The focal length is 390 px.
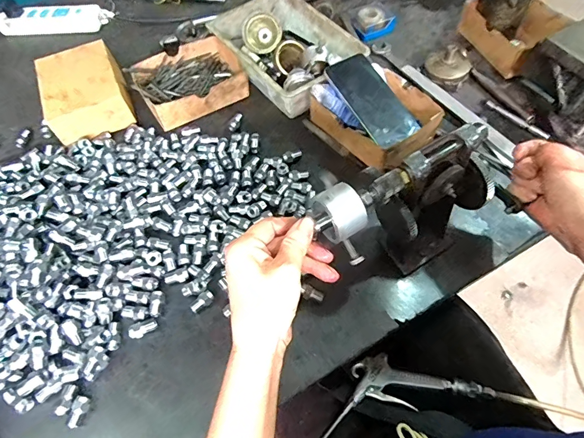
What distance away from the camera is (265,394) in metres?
0.288

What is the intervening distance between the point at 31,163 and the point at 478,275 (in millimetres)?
645

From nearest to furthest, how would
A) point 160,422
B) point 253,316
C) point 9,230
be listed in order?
1. point 253,316
2. point 160,422
3. point 9,230

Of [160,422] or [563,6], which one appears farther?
[563,6]

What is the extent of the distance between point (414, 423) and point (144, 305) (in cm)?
36.1

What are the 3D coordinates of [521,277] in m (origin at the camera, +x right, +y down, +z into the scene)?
(0.657, 0.167, 1.114)

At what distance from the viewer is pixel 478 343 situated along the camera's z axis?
1.814 feet

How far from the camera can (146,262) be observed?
0.488 meters

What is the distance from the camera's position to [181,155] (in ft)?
1.969

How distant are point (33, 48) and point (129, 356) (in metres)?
0.675

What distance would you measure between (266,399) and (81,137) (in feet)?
1.730

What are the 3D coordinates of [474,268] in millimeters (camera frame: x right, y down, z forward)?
(237, 64, 506)

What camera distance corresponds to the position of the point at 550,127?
0.594 meters

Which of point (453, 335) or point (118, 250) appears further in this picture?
point (453, 335)

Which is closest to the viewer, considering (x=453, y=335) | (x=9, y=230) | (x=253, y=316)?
(x=253, y=316)

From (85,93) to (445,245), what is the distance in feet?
1.898

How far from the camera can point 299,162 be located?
0.593 meters

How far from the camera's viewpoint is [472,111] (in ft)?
2.089

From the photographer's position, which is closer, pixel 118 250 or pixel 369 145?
pixel 118 250

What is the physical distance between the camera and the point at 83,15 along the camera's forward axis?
779 mm

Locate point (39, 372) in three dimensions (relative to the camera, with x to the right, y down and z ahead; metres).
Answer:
(-0.269, 0.164, 0.416)

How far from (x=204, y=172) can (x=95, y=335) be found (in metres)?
0.260

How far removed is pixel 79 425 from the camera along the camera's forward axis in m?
0.404
